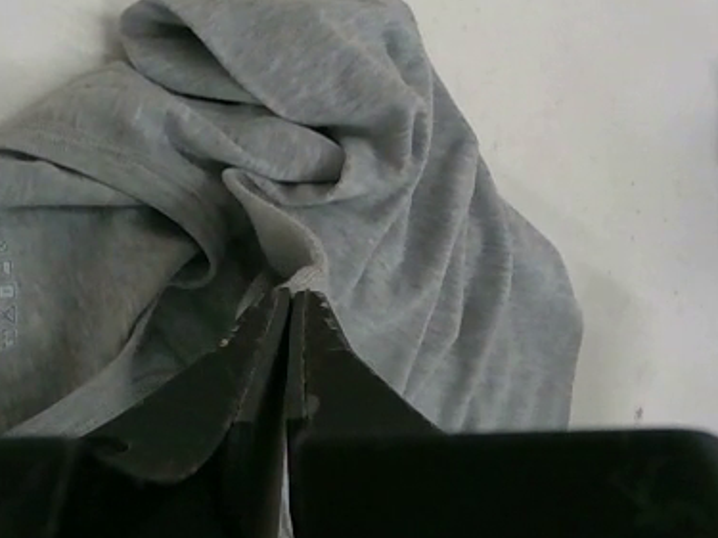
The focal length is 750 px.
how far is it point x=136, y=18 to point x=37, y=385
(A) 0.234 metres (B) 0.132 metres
B
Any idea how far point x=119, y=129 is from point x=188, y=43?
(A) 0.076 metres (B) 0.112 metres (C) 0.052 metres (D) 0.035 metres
C
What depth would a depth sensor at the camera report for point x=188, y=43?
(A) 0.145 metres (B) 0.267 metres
B
